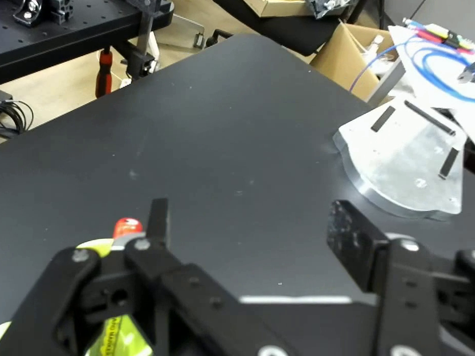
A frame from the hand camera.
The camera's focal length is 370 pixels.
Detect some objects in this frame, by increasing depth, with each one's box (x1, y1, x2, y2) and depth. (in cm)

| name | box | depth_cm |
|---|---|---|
| silver metal plate | [334, 98, 467, 220] | 54.1 |
| red screwdriver | [95, 47, 113, 98] | 65.1 |
| cardboard box | [310, 23, 393, 100] | 146.0 |

